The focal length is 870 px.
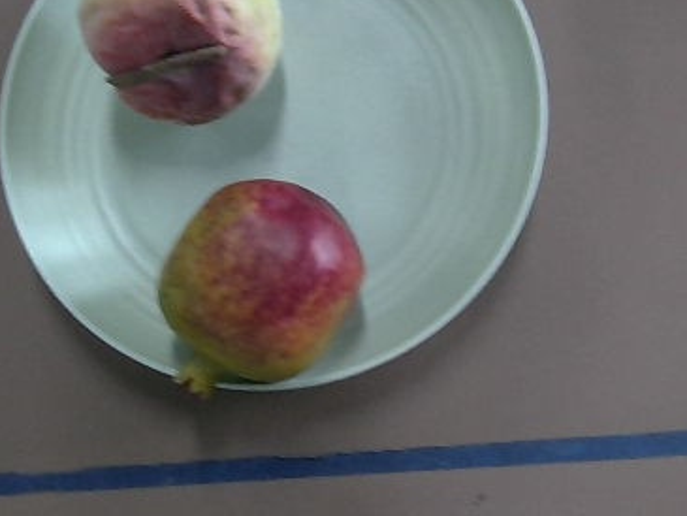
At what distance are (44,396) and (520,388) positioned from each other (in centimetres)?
20.9

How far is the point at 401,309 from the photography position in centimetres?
36.1

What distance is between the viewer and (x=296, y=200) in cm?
31.9

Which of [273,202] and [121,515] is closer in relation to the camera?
[273,202]

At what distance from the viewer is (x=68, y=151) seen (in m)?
0.384

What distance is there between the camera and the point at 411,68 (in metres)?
0.385

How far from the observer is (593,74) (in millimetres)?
389

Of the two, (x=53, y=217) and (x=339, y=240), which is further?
(x=53, y=217)

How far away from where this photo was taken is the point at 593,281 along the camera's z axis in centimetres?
37.7

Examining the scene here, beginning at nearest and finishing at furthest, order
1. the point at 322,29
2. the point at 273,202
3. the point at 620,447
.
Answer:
the point at 273,202 → the point at 620,447 → the point at 322,29

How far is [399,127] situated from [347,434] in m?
0.135

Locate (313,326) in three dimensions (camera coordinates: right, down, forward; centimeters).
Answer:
(-1.1, 2.5, 31.3)

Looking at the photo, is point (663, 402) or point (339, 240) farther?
point (663, 402)

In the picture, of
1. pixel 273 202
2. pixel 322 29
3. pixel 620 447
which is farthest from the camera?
pixel 322 29

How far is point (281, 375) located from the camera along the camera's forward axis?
12.71 inches

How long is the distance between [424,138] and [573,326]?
103 millimetres

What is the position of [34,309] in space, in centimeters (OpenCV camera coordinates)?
(-14.0, 2.3, 39.0)

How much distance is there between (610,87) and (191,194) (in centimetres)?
19.2

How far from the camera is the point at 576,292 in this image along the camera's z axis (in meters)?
0.376

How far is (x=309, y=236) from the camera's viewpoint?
311mm

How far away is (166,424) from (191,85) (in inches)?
5.79

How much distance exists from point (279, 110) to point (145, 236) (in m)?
0.082

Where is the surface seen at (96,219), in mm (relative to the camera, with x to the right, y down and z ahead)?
(-109, -17, 383)
